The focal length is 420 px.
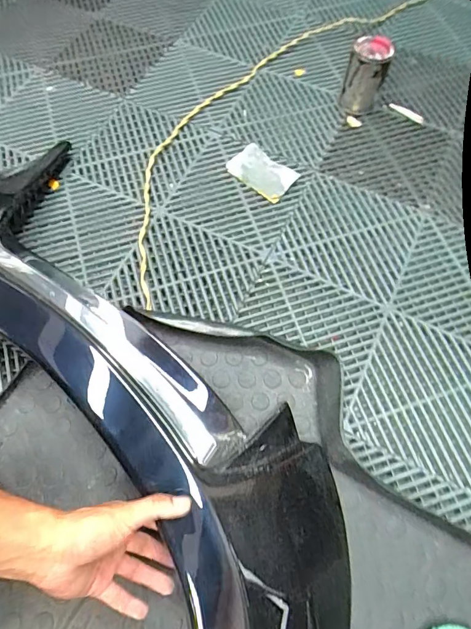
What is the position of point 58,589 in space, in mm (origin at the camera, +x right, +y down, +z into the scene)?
(-153, 238, 360)

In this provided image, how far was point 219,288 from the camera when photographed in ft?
2.10

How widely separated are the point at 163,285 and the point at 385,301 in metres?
0.34

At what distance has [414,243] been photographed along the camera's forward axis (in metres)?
0.67

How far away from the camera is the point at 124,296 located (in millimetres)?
630

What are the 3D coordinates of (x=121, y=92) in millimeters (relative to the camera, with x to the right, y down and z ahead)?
(-224, -437, 819)

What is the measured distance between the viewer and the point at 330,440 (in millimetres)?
527

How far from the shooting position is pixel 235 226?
2.240 feet

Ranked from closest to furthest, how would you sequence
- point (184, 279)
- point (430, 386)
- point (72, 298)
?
point (72, 298), point (430, 386), point (184, 279)

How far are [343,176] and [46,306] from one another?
1.729ft

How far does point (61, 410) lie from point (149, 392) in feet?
0.53

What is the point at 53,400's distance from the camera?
1.837 feet

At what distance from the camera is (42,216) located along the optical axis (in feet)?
2.25

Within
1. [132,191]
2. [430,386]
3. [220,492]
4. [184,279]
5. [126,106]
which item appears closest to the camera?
[220,492]

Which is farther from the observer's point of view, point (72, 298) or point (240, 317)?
point (240, 317)

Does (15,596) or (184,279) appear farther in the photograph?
(184,279)

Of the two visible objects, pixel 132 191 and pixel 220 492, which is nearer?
pixel 220 492

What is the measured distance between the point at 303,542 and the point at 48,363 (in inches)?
13.73

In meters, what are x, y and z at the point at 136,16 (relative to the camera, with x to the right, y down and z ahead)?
(-0.252, -0.760, 1.061)

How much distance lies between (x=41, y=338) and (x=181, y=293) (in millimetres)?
216

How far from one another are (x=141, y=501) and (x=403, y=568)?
12.52 inches

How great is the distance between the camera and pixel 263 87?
2.735 ft

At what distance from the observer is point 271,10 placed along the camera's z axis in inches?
35.63
